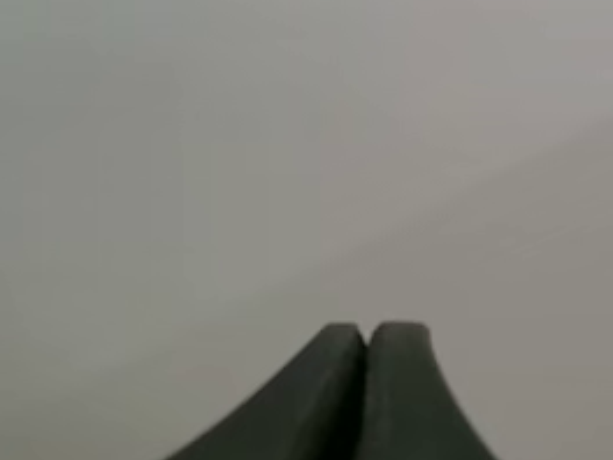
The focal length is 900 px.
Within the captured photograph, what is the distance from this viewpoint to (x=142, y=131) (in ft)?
1.382

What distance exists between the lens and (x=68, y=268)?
0.462 metres

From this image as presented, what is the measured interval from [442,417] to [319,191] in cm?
34.3

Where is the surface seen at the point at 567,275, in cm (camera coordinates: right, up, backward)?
(13.2, -2.4, -44.7)

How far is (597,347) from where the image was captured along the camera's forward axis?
0.469 meters

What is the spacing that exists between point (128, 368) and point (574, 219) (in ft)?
0.779

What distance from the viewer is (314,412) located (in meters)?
0.092

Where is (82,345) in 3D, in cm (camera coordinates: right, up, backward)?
(-10.8, -5.5, -48.5)

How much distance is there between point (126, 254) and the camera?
45.6cm

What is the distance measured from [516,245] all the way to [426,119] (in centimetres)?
8.2

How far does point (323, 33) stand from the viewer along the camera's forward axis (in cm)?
39.1

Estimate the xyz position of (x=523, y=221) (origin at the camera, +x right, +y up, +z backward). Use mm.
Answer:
(106, 3, -433)

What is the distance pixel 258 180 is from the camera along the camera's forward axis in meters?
0.430

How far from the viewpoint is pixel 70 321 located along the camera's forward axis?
478 mm

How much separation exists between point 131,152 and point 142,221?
3.6 centimetres

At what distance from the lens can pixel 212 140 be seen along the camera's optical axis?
42.2 centimetres

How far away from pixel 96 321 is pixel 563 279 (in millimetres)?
232

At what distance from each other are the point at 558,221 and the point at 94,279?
227 millimetres
